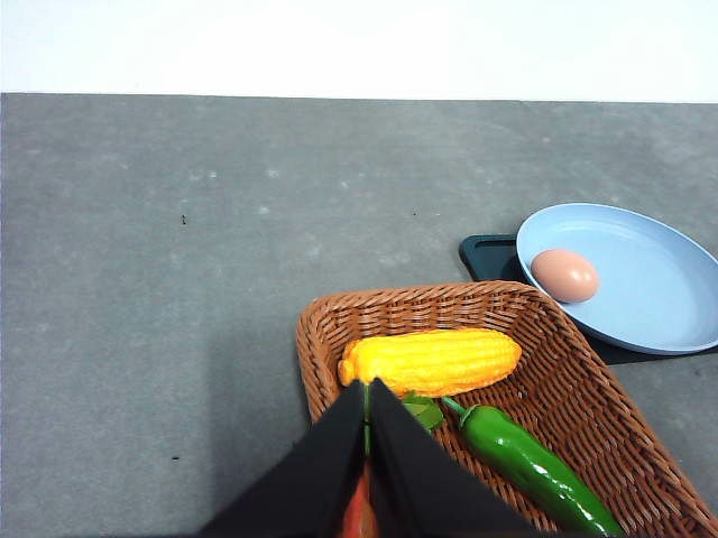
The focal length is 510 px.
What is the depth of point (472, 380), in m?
0.348
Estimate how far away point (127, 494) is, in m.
0.303
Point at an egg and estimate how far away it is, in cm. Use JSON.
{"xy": [564, 274], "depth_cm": 45.3}
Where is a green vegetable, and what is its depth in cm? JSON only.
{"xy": [422, 408], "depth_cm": 27.7}
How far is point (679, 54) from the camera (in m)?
0.871
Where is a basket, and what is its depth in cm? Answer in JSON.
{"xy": [562, 392], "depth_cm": 35.5}
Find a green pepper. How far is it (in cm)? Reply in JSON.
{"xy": [499, 442], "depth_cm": 31.3}
